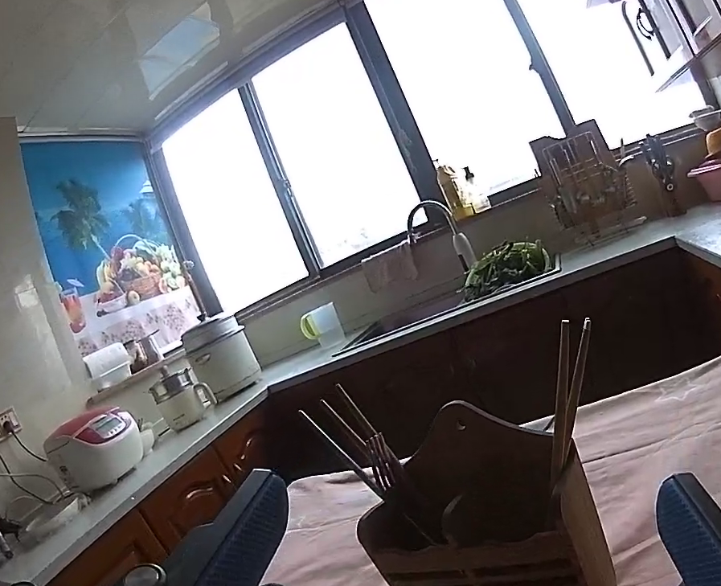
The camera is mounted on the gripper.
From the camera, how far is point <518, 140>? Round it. Approximately 2.0 meters.
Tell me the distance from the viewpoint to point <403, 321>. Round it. About 1.8 meters from the camera.
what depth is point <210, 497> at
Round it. About 1.3 meters.
